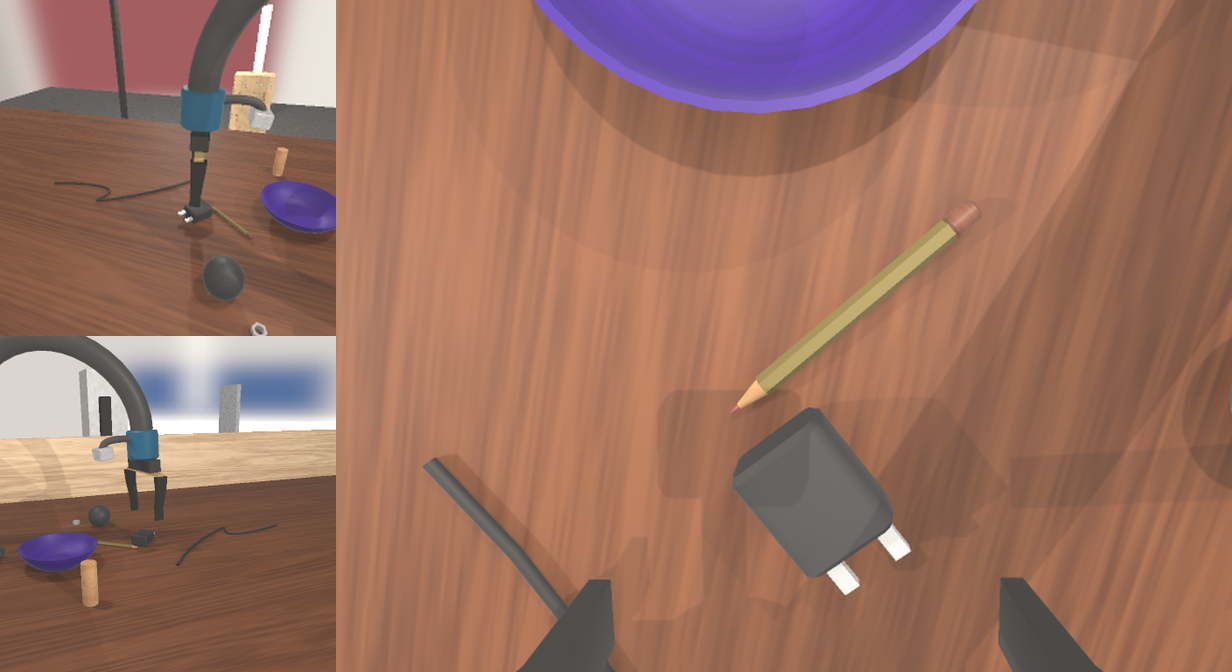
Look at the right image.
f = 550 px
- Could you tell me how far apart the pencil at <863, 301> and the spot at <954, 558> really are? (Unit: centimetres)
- Estimated: 10.3 centimetres.
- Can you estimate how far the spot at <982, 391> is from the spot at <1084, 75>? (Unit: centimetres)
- Approximately 10.7 centimetres.
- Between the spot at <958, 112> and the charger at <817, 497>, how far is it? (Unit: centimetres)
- Estimated: 13.3 centimetres.
